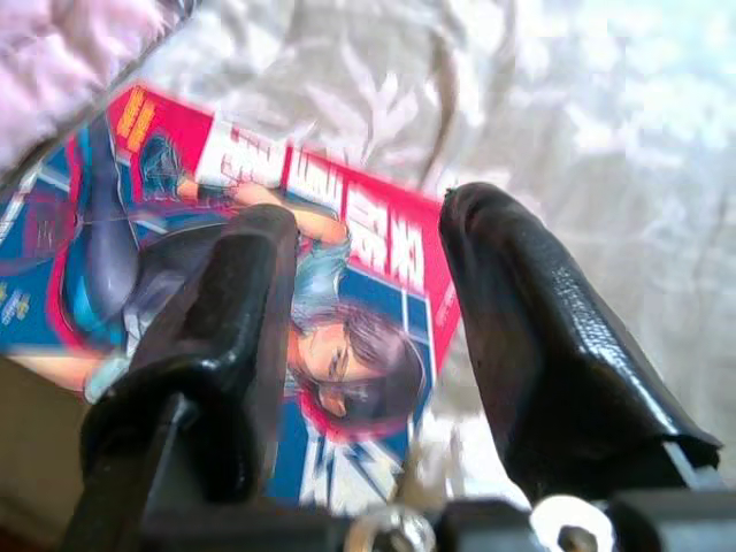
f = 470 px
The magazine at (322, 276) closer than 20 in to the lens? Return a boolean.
True
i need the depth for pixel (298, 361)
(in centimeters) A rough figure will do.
Pixel (298, 361) sits about 19 cm away.
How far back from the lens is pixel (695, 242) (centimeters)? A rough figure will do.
It's roughly 25 cm from the lens.
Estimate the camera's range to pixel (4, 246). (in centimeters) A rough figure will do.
It's 20 cm away.
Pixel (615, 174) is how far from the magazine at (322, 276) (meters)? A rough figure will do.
0.19 m
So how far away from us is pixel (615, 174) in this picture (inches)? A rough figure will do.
11 in, roughly.
